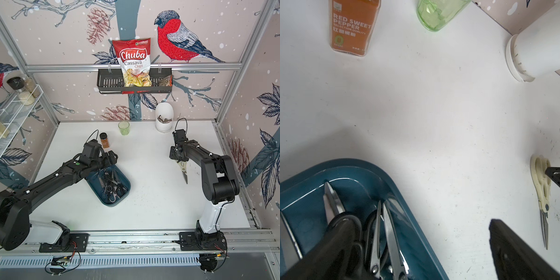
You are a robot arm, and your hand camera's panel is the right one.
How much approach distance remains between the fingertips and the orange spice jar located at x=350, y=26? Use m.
0.132

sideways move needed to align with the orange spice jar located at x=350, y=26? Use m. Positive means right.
-0.074

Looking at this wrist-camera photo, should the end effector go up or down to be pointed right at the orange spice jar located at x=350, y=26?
up

